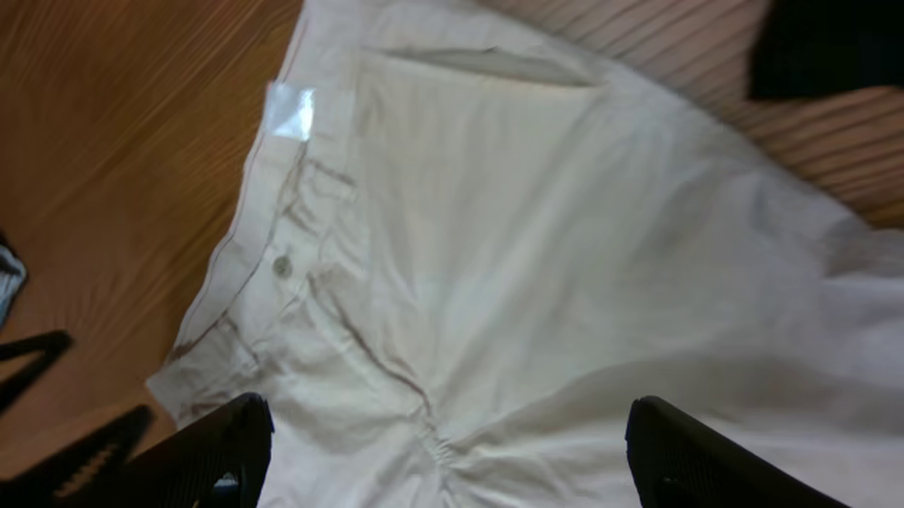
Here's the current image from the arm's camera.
**Question:** Which direction and how far sideways to align the fingertips with the beige cloth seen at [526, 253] in cm? Round it. Write numbers in words.
**Answer:** five centimetres right

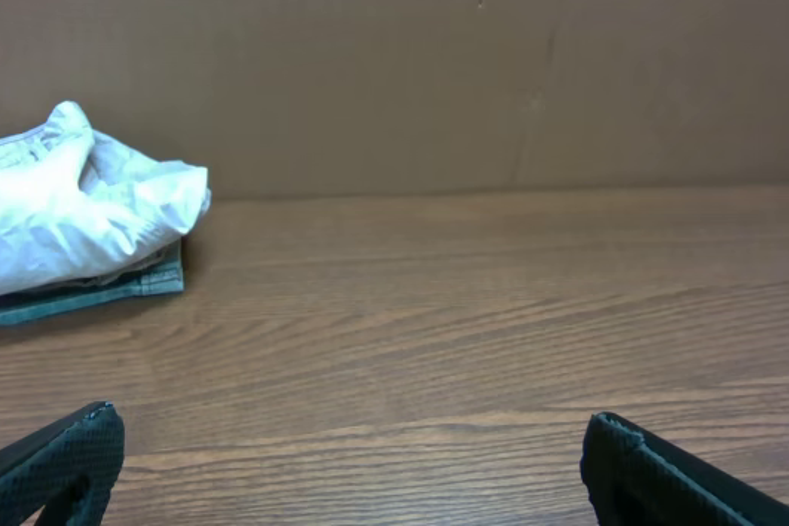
**Question:** Which direction and how far sideways to align the fingertips with the grey-blue garment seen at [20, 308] in cm? Round it. Write numbers in words.
**Answer:** twenty-seven centimetres left

